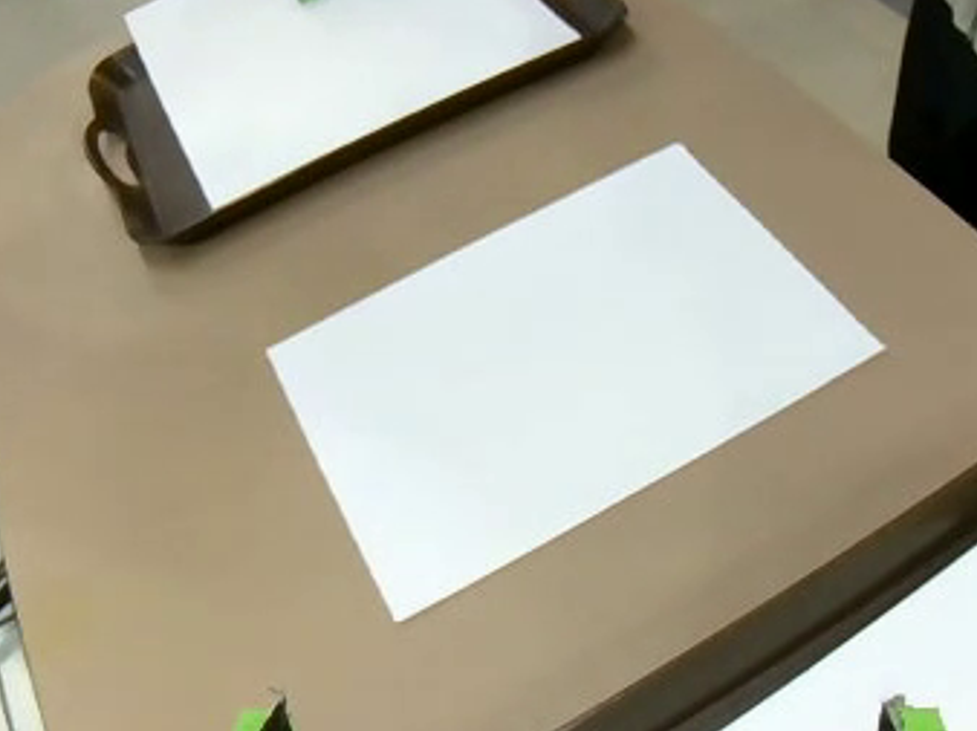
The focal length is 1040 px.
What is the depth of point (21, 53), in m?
2.662
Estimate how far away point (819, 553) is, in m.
0.488
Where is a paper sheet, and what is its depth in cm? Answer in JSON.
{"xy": [588, 348], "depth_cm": 57.9}
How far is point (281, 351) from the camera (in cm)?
61.3
